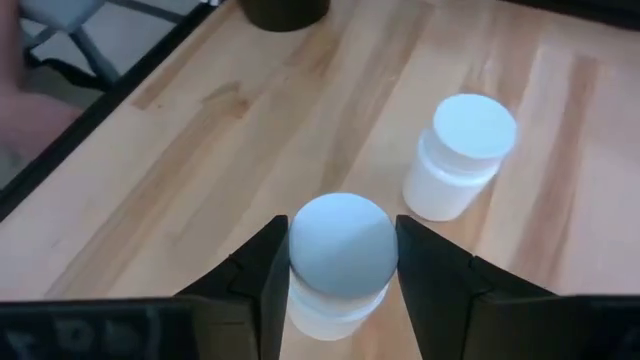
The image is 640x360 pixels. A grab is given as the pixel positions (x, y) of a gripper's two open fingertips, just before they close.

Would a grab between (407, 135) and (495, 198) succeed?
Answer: Yes

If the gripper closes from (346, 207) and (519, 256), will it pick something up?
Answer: No

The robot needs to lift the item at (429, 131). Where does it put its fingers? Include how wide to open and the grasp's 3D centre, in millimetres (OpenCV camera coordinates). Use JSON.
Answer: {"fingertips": [[399, 135], [509, 189]], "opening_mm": 60, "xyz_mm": [69, -10, 167]}

